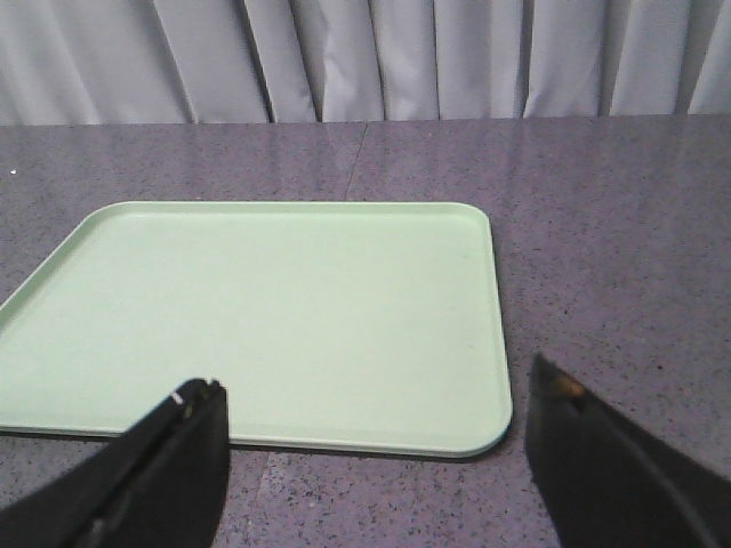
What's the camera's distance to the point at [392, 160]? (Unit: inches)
24.5 inches

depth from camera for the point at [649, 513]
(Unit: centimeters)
7.0 centimeters

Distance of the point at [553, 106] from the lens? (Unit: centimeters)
68.4 centimeters

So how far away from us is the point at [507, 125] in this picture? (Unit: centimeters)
67.7 centimeters

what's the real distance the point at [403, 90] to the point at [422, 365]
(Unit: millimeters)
429 millimeters

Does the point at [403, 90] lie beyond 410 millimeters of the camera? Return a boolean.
true

